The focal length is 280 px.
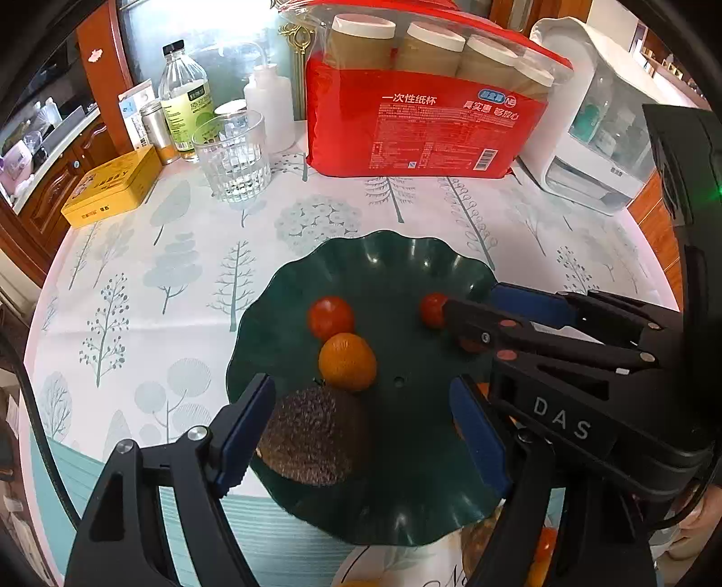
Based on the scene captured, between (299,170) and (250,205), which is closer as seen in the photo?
(250,205)

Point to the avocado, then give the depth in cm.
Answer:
(311, 435), 12.7 cm

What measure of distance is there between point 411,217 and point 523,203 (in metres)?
0.182

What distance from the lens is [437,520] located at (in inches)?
5.50

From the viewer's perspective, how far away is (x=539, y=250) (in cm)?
27.8

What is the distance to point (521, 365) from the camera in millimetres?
73

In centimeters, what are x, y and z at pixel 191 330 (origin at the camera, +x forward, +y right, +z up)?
(20.9, -14.5, -2.1)

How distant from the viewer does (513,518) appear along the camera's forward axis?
0.042 m

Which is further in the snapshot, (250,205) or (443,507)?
(250,205)

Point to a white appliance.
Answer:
(595,126)

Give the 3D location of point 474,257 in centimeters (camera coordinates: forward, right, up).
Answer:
(26.4, 11.8, 5.0)

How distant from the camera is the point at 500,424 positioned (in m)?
0.076

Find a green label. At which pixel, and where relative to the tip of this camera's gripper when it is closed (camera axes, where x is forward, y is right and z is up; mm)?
(185, 99), offset (101, -226, 303)

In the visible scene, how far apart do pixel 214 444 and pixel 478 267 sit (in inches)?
9.01

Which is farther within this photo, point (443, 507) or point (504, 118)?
point (504, 118)

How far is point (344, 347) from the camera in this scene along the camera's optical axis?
6.69 inches

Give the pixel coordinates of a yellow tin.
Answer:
[113,185]

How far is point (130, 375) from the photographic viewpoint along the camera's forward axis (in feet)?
0.600

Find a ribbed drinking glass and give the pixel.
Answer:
(233,156)

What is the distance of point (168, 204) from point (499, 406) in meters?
0.391

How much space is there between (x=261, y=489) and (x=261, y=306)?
137 millimetres

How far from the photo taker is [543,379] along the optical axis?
63mm
